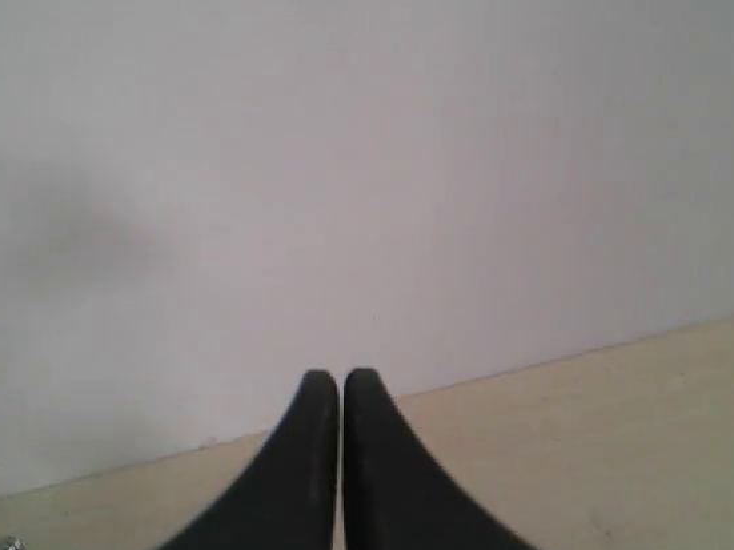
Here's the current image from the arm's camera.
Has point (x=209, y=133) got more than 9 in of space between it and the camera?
Yep.

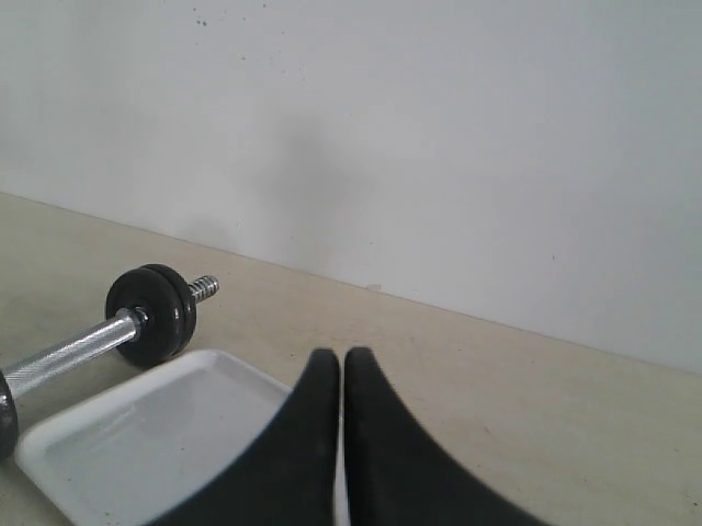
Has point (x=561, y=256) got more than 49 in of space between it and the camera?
Nope.

